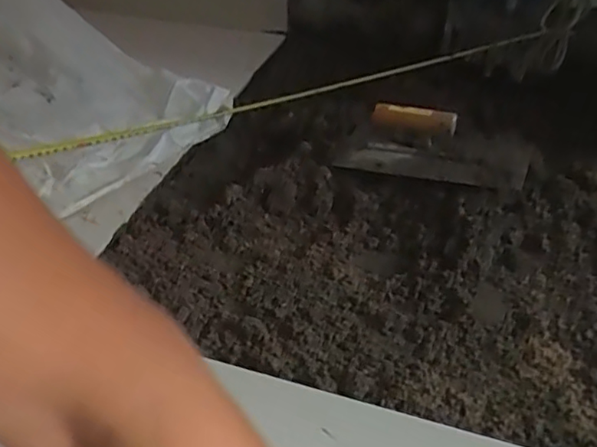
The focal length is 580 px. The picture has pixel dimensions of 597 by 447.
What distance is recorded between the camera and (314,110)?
84.7 cm

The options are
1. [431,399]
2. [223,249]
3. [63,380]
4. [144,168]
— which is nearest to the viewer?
[63,380]

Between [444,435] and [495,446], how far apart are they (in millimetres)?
42

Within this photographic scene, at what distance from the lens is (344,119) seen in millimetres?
812

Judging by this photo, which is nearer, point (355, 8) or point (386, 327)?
point (386, 327)

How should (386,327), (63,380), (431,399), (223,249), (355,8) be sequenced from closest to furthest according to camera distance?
(63,380)
(431,399)
(386,327)
(223,249)
(355,8)

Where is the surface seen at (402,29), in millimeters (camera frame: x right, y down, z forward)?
(184, -342, 1033)

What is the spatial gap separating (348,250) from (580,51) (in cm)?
54.1

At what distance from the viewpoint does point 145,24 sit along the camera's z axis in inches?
44.90

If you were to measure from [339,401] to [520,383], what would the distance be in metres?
0.183

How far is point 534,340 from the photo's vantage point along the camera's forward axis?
0.585m

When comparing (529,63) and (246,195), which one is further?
(529,63)

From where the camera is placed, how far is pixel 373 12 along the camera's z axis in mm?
1039

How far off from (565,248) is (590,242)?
0.096ft

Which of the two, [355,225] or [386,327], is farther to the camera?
[355,225]

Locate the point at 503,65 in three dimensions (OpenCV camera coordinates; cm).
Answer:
(32.9, -25.4, 94.2)

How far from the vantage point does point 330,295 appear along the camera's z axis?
621 mm

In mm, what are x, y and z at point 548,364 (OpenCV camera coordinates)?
(243, 138, 568)

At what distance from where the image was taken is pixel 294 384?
1.677 ft

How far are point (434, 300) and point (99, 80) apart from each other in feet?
2.102

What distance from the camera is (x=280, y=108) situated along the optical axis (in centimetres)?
86.5

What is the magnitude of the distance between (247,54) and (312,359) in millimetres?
737

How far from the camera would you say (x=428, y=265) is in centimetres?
64.3
